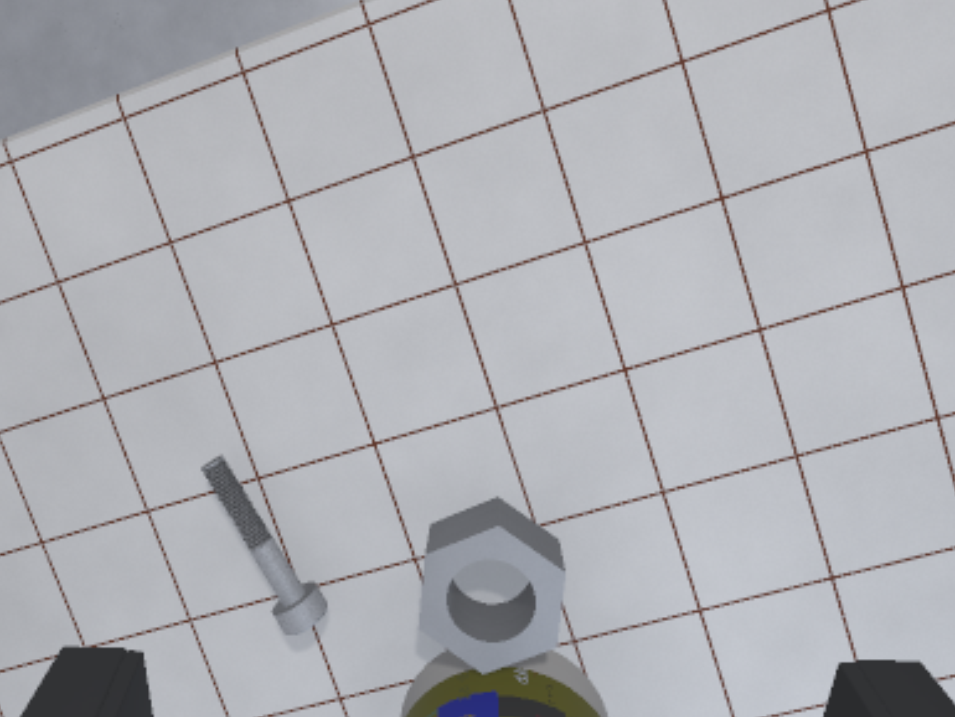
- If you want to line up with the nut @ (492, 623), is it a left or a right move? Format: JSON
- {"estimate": "right"}
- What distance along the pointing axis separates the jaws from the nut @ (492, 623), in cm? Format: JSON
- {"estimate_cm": 10}
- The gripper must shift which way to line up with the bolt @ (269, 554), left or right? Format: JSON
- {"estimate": "left"}
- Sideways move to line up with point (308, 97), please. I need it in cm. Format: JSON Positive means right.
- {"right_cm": -4}
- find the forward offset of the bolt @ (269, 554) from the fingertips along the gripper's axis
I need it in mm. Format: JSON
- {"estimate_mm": 114}
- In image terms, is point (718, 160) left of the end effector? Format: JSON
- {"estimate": false}
